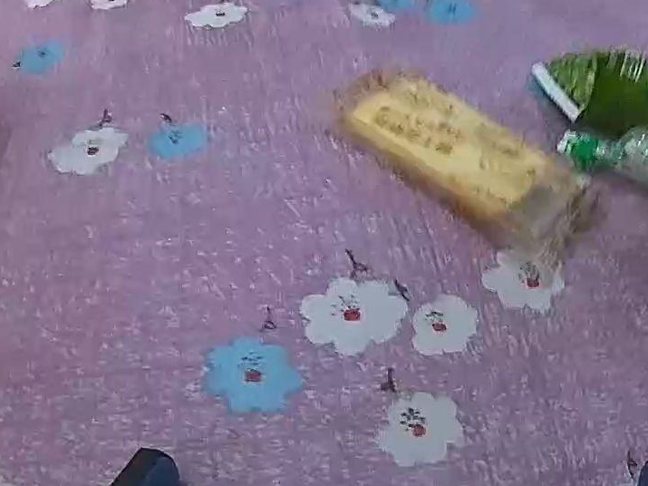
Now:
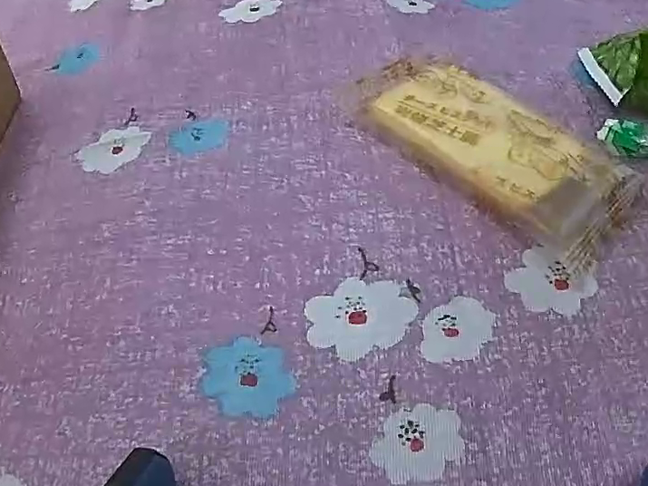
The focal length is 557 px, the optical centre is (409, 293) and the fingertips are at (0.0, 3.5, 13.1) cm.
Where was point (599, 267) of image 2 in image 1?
[564, 267]
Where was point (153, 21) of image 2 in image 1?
[117, 21]
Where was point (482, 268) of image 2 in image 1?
[461, 269]
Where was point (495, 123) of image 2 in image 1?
[464, 134]
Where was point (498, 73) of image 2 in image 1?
[459, 87]
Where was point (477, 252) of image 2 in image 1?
[455, 254]
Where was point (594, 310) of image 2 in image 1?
[563, 305]
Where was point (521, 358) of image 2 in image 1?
[503, 349]
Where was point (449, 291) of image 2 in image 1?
[434, 290]
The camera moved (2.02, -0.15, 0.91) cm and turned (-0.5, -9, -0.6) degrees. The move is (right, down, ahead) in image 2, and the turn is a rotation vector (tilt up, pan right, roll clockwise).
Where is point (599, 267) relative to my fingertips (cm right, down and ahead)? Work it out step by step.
Same point in image 1: (564, 267)
Lens distortion: small
With the camera's turn undone = (564, 267) rotated by (0.5, 9, 0.6) degrees = (664, 263)
Disparity in x = 664 - 599 = 65 px
Pixels from centre = 664 - 409 = 255 px
Depth = (focal length * move right - pixels from centre * move ahead) / disparity = (557 * 2.02 - 255 * 0.91) / 65 = (1125.14 - 232.05) / 65 = 893.09 / 65 = 13.7 cm
Right of the camera: about 4.9 cm
Down from the camera: about -0.7 cm
Offset = (right, down, depth) - fingertips = (4.9, -0.7, 13.7) - (0.0, 3.5, 13.1) = (4.9, -4.2, 0.6) cm
Is that point where the fingertips would close? no
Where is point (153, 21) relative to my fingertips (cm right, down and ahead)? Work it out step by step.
Same point in image 1: (117, 21)
Lens distortion: too large to triangulate
Depth by eye: about 21.6 cm
Right of the camera: about -11.8 cm
Down from the camera: about -12.6 cm
Offset = (right, down, depth) - fingertips = (-11.8, -12.6, 21.6) - (0.0, 3.5, 13.1) = (-11.8, -16.1, 8.5) cm
Is that point where the fingertips would close? no
